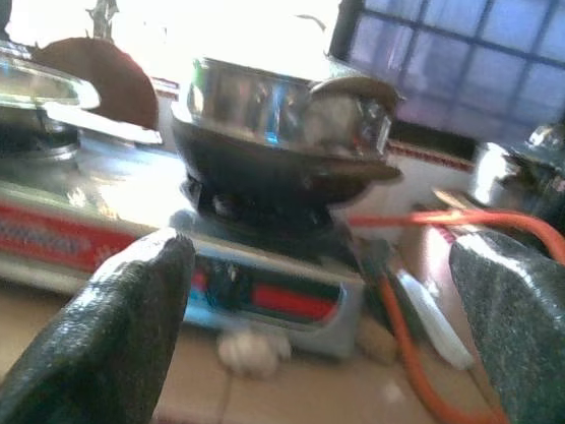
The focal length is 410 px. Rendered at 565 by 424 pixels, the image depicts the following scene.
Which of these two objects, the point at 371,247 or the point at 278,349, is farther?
the point at 371,247

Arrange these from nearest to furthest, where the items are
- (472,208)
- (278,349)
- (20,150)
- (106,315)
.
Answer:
(106,315), (278,349), (20,150), (472,208)

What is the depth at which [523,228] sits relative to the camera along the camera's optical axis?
1.567ft

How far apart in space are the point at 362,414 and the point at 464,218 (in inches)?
13.96

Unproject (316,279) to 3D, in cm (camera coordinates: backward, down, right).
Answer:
(-38.5, 6.3, 3.2)

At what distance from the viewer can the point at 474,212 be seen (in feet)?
1.97

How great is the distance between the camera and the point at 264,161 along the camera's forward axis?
41.6 cm

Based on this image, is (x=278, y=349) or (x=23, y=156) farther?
(x=23, y=156)

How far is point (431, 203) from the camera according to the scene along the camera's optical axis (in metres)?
0.71

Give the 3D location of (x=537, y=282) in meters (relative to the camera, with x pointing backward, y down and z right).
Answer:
(-0.070, 0.012, 0.045)

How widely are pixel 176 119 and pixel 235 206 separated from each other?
120mm

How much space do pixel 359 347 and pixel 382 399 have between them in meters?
0.07

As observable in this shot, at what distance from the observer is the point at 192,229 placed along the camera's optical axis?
410 millimetres

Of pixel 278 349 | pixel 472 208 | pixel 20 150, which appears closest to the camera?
pixel 278 349

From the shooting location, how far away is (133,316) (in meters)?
0.07

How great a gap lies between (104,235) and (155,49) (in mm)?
645

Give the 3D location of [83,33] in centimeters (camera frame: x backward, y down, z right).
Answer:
(-89.0, -38.7, -42.9)

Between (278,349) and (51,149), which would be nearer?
(278,349)

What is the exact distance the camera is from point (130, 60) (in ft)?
2.51

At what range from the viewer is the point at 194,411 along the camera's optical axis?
0.31 metres

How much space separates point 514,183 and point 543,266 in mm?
603

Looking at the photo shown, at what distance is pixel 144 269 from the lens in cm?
7.5

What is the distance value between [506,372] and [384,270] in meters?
0.45
